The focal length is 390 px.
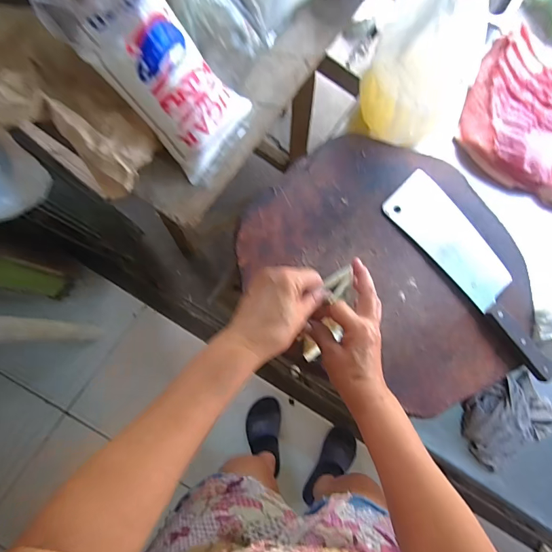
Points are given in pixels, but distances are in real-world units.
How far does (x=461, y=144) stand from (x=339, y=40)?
727 mm

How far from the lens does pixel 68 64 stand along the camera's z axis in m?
0.498

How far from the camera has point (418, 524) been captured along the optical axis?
33.0 centimetres

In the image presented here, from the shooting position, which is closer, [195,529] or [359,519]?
[195,529]

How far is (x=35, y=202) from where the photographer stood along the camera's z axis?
608mm

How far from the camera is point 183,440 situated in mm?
340

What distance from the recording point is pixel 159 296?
1.367 metres

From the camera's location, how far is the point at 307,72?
56.5cm

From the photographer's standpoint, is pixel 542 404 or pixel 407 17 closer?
pixel 407 17

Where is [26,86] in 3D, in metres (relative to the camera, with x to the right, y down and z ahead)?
(-0.253, -0.194, 0.461)

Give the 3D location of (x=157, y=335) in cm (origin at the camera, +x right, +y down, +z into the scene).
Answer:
(-36.9, 20.1, 130.8)

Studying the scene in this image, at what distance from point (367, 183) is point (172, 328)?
929mm

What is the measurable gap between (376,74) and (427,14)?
4.33 inches

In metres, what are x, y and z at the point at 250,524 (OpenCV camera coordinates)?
(-0.026, 0.277, 0.418)

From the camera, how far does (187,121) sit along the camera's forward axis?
0.468 meters

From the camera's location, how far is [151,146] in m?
0.508

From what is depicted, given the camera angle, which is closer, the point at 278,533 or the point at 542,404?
the point at 278,533

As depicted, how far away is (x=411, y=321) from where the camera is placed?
0.545 m

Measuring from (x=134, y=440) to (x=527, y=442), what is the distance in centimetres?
62.9

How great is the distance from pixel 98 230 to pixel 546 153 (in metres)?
1.081

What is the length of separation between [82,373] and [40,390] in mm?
115

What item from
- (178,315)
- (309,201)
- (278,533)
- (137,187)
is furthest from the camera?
(178,315)

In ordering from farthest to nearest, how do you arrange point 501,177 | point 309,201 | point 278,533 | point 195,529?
point 501,177 → point 309,201 → point 195,529 → point 278,533
